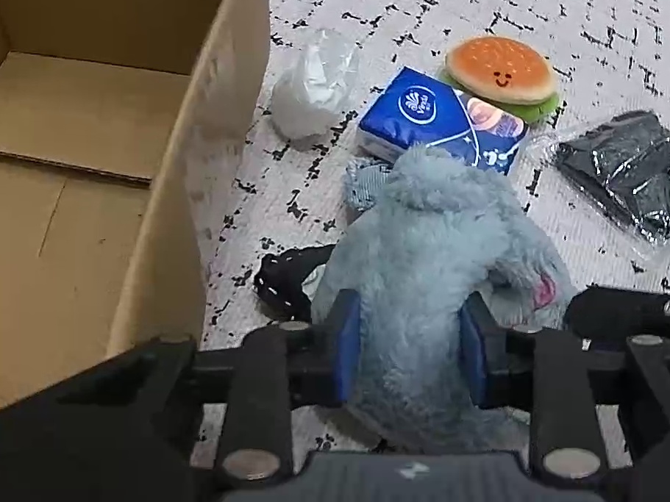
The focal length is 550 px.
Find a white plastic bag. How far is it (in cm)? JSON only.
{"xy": [312, 92], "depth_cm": 23.4}
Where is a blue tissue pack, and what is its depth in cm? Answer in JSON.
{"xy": [439, 120], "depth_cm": 25.5}
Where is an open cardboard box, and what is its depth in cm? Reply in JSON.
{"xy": [49, 123], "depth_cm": 21.8}
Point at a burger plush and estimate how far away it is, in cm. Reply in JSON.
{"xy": [503, 70], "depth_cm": 27.5}
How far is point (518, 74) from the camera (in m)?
0.276
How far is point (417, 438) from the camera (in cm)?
13.7
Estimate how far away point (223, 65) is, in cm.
16.5
